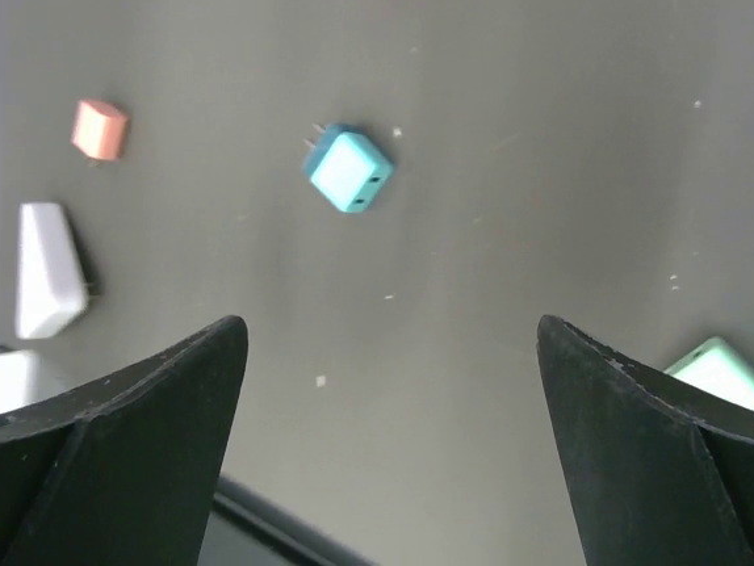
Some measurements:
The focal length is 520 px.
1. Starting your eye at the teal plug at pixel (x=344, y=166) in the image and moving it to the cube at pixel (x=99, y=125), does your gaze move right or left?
left
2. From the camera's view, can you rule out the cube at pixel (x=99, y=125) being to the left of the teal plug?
no
